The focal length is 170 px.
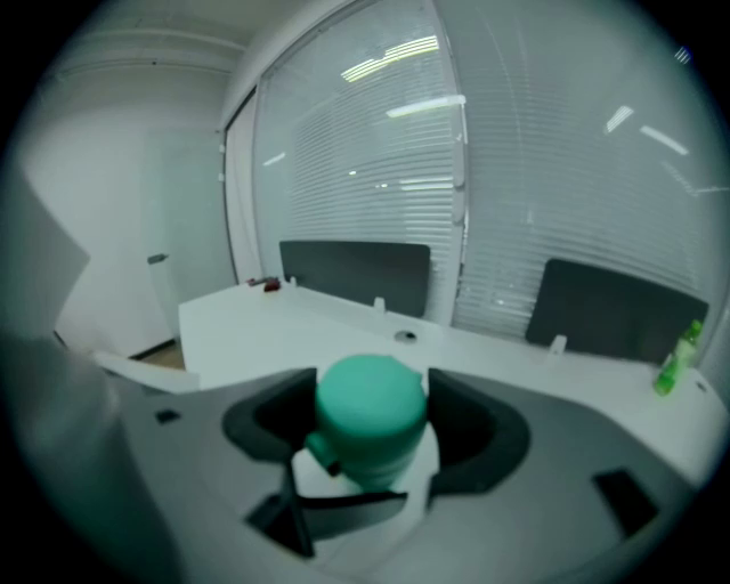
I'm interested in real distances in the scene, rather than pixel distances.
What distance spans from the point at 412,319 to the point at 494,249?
333 millimetres

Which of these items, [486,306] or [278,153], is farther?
[278,153]

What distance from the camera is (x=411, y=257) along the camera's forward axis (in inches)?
19.65

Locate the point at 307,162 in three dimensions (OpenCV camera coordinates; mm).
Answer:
(-283, -583, 671)

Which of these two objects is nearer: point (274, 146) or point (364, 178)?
point (364, 178)

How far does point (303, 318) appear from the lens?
0.590 m

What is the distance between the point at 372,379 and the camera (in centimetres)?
7.7

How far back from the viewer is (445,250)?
480mm

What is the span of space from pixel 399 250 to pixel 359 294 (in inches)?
9.56

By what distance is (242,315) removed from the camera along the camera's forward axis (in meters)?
0.612

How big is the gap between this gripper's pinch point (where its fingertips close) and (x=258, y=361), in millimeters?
412

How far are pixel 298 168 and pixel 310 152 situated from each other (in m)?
0.110

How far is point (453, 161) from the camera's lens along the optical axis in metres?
0.373

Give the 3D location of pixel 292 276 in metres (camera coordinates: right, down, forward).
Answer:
(-0.418, -0.062, 0.901)

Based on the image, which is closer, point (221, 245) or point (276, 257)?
point (276, 257)

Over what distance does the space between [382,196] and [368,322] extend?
1.392 feet

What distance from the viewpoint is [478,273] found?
1.449 ft

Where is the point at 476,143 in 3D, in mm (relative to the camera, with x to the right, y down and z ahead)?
(292, -392, 336)

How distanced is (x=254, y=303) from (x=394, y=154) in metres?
0.833

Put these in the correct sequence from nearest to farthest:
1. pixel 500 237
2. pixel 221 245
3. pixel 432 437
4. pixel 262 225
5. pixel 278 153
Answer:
pixel 432 437, pixel 500 237, pixel 278 153, pixel 262 225, pixel 221 245

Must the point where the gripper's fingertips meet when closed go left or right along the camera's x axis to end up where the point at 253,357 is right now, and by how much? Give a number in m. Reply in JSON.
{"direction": "left", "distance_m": 0.298}

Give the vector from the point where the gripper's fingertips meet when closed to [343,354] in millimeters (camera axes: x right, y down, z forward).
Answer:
(-55, 116, 312)

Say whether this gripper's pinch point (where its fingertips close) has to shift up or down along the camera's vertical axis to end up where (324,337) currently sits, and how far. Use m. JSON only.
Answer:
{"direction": "down", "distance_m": 0.093}

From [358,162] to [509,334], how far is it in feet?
2.508

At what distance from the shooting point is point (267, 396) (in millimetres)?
50

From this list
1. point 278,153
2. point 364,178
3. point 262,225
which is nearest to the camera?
point 364,178

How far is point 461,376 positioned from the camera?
2.63 inches
